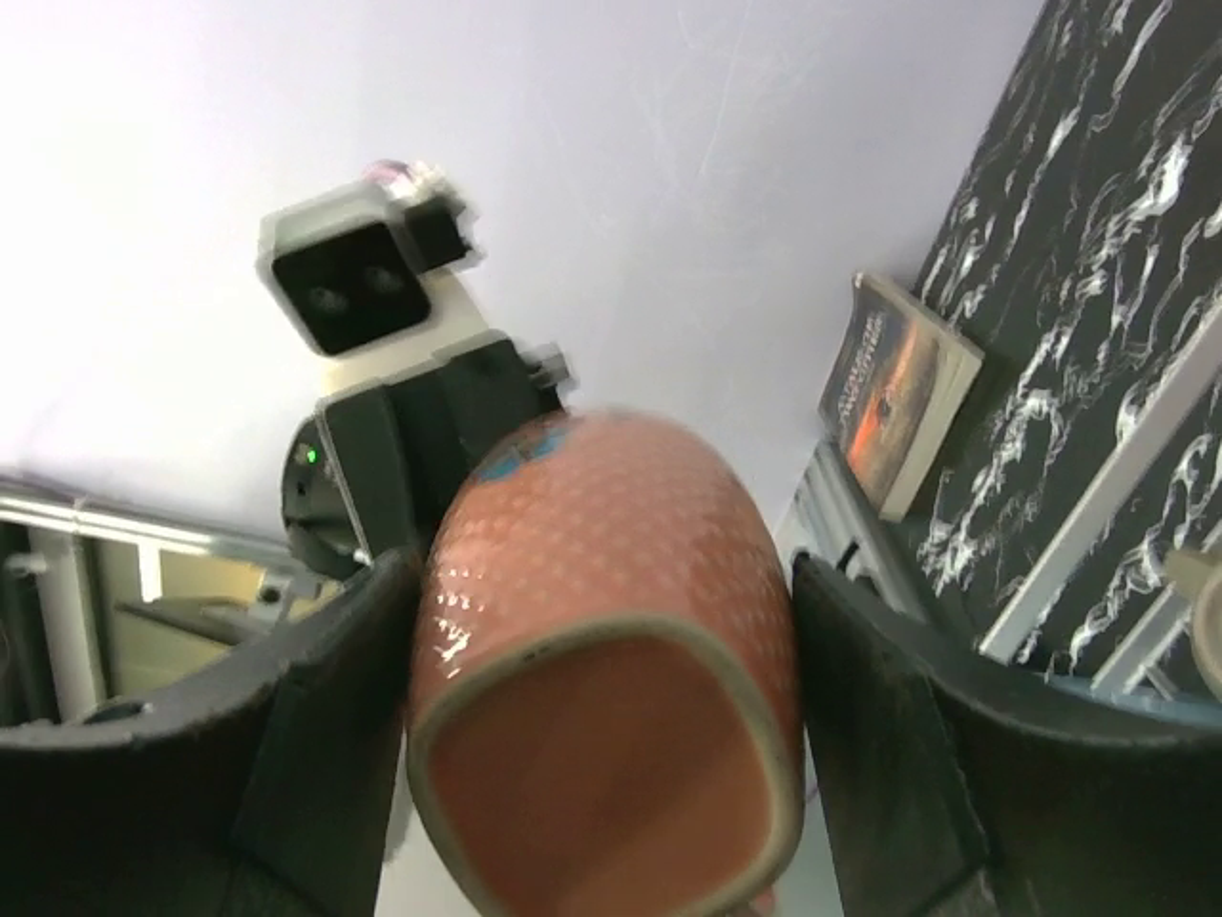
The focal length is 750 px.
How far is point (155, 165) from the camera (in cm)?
66.9
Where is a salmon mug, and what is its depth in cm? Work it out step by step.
Pixel: (604, 715)
Endpoints: (413, 663), (795, 663)
Apparent size = 795 - 413 = 382 px
Physical size: about 5.6 cm
Depth = focal length * physical size / apparent size = 750 * 5.6 / 382 = 11.0 cm
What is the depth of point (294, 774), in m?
0.08
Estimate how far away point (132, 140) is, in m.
0.66
